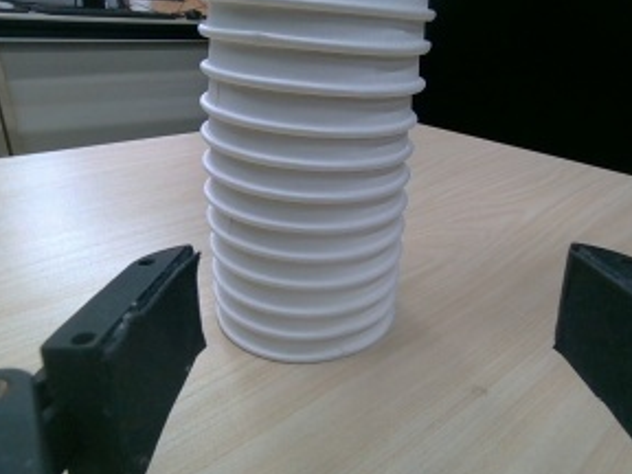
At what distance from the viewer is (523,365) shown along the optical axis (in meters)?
0.20

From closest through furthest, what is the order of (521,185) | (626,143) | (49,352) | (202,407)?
(49,352) < (202,407) < (521,185) < (626,143)

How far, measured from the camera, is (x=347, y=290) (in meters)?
0.19

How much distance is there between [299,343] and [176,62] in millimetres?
1620

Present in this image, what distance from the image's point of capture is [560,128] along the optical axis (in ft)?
2.29

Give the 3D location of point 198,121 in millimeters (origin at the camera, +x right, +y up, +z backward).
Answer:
(-423, 416, -1743)

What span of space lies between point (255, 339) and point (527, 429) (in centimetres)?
11.2

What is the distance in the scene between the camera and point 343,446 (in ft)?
0.54

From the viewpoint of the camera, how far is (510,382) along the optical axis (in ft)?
0.64

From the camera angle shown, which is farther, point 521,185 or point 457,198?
point 521,185

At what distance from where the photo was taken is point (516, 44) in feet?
2.34

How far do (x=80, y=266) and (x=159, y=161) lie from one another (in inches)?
8.14

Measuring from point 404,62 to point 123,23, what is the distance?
5.002 feet

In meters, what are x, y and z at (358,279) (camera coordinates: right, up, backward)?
(0.017, -0.017, -0.192)

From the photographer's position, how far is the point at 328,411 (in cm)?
17.8

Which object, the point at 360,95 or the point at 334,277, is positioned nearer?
the point at 360,95

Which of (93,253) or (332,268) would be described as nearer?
(332,268)

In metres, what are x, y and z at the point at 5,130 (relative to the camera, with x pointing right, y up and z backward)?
(-0.868, 0.298, -1.361)

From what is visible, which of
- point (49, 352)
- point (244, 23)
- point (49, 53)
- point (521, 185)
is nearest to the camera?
point (49, 352)

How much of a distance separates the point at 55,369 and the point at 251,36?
0.390 ft

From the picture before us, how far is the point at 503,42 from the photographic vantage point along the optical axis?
72.6cm

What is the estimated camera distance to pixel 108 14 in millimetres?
1448

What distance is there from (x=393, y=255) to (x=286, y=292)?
0.05m
